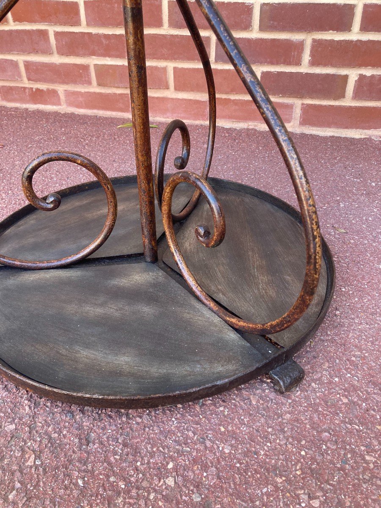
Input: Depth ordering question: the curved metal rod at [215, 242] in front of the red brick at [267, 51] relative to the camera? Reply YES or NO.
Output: YES.
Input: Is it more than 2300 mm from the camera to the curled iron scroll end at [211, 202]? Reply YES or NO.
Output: NO.
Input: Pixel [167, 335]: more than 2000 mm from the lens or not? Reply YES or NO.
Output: NO.
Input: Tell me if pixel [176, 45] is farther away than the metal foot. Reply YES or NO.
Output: YES.
